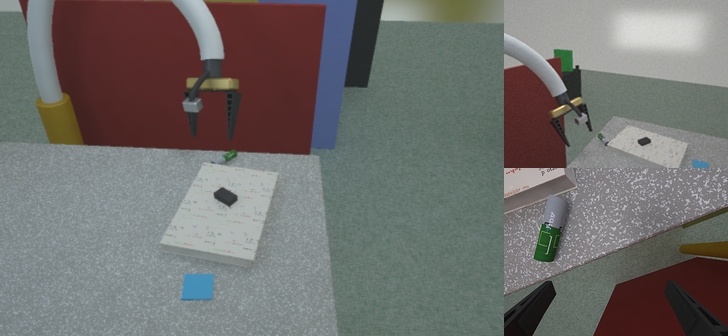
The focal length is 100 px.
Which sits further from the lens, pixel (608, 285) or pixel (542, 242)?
Pixel (608, 285).
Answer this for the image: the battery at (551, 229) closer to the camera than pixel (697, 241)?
Yes.
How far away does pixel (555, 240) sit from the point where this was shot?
4.1 inches.
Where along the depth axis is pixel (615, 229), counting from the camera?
4.1 inches.
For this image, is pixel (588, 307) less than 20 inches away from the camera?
No.
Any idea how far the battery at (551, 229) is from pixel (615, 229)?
2.5 inches.
